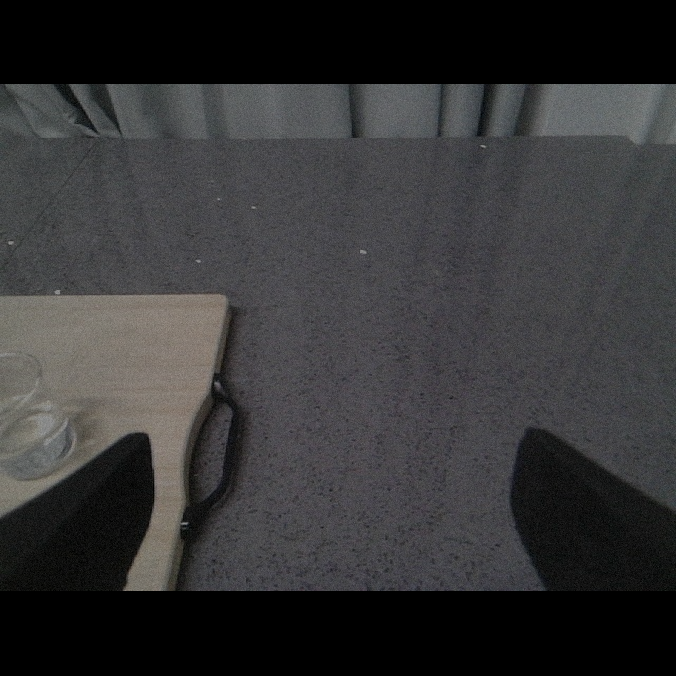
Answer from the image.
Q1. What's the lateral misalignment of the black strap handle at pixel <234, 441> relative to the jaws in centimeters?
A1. Approximately 6.6 centimetres to the left.

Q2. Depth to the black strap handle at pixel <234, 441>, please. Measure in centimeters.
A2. It's roughly 32.6 centimetres from the lens.

